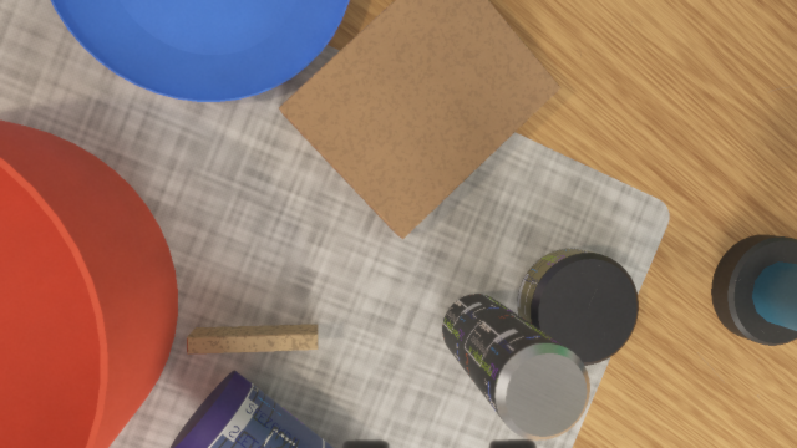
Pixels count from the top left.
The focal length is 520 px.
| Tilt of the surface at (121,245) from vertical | 1° |
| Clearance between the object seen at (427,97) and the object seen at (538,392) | 7cm |
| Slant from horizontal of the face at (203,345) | 1° |
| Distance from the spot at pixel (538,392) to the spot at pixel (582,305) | 13cm |
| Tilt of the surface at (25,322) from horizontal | 0° |
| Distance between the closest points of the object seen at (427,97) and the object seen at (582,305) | 9cm |
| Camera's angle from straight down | 9° |
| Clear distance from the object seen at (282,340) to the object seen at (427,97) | 9cm |
